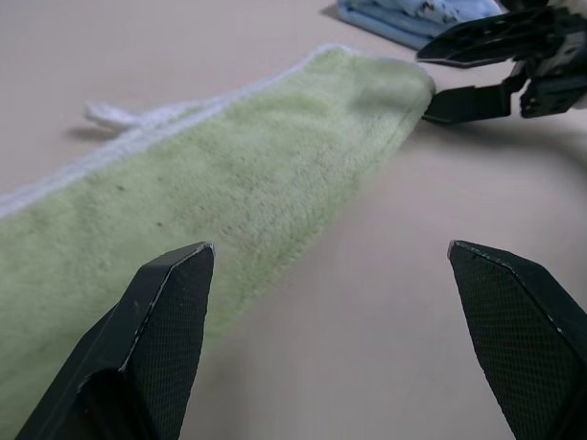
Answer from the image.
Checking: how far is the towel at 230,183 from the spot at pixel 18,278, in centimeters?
9.8 cm

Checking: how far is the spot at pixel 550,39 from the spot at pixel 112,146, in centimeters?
26.8 cm

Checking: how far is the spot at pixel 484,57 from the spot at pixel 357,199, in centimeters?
13.3 cm

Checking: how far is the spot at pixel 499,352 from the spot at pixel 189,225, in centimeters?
13.2 cm

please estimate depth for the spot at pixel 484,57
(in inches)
9.5 in

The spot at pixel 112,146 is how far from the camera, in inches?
8.0 in

